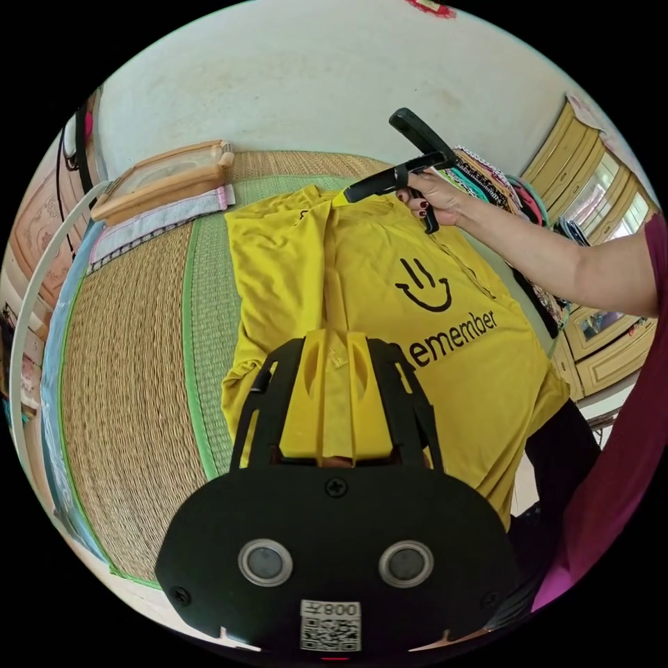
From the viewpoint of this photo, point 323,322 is 301 mm away.
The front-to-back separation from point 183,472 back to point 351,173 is 466 mm.
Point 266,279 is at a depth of 305 mm.
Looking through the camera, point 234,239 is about 333 mm away.
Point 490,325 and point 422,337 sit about 258 mm from each other.
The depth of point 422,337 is 350 mm.
